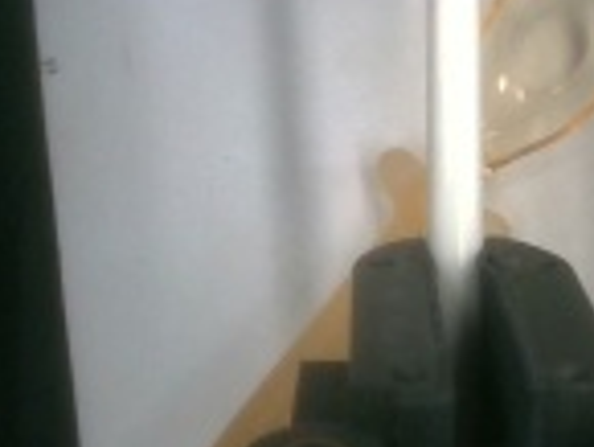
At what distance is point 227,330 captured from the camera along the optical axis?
16.8 centimetres

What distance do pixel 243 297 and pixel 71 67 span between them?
53mm

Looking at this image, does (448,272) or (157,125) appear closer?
(448,272)

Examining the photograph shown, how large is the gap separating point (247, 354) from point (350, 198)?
0.04m

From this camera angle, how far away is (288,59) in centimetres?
16.9

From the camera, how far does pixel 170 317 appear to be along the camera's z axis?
0.17 metres

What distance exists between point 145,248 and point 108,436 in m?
0.04

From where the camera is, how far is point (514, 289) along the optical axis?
3.29 inches

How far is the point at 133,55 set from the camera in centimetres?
17.0

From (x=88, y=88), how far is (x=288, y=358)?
0.208ft

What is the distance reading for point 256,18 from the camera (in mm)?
169

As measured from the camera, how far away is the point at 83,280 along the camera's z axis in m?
0.17

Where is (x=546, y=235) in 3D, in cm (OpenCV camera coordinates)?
(4.8, 0.2, 16.6)

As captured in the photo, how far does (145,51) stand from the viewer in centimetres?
17.0

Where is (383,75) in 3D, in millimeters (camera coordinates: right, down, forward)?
(17, -28, 168)

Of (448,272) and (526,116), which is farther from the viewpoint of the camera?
(526,116)

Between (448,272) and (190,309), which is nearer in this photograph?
(448,272)

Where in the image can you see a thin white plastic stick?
(452, 6)
